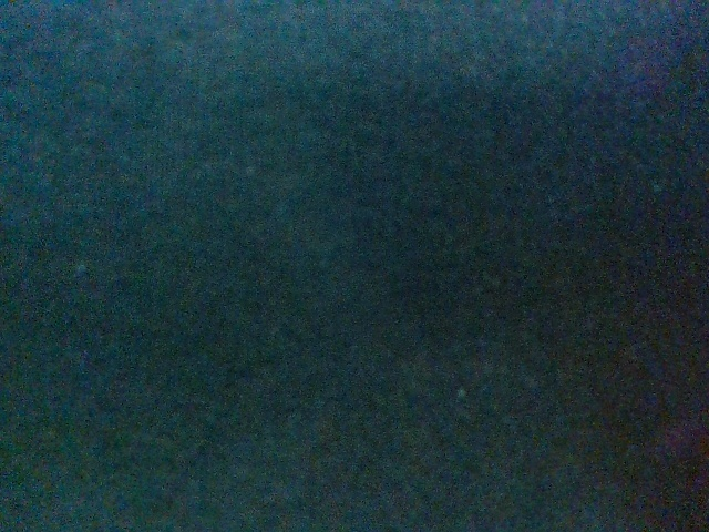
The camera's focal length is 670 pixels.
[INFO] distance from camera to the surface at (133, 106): 71 mm
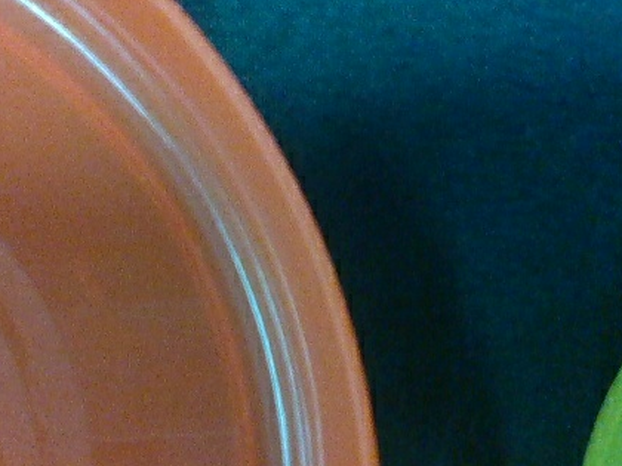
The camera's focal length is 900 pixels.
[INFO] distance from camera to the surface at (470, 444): 123 mm
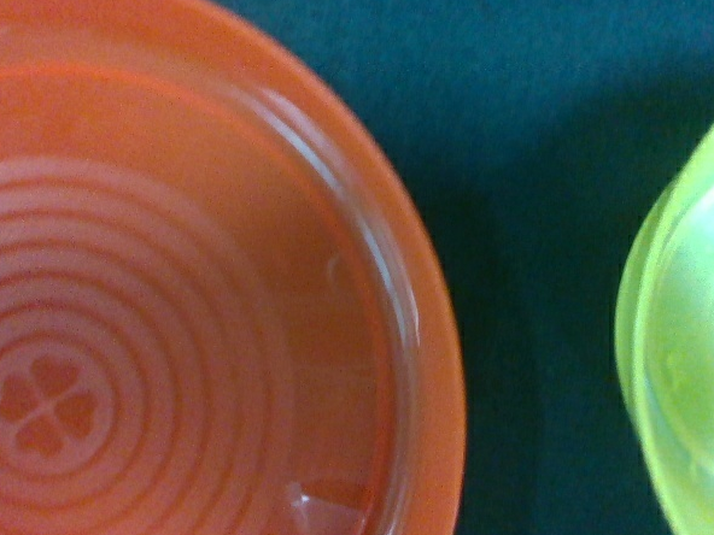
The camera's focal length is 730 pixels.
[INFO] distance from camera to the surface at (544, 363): 169 mm
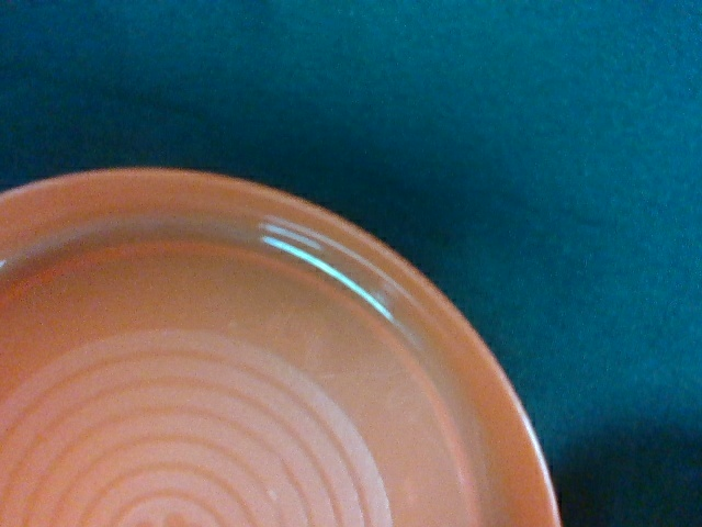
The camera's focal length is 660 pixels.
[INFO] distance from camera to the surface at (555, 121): 168 mm
